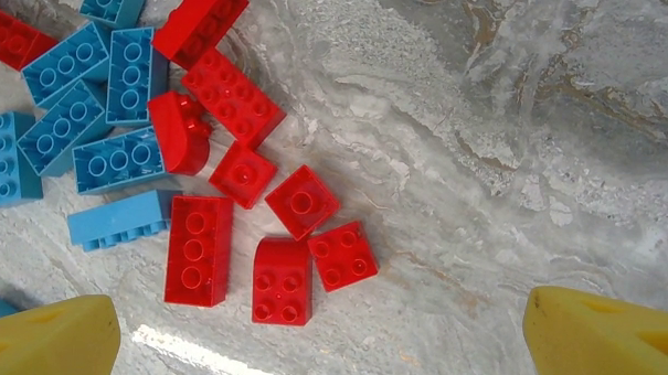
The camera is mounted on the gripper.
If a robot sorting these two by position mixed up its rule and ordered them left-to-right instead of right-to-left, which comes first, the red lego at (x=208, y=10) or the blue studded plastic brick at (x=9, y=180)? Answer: The blue studded plastic brick
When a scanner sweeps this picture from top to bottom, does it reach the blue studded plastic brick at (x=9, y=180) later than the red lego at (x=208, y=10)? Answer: Yes
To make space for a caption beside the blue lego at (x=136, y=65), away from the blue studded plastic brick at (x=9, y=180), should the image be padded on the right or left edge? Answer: Right
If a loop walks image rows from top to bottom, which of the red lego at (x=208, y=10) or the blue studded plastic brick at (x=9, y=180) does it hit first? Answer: The red lego
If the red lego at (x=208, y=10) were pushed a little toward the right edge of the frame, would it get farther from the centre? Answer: No
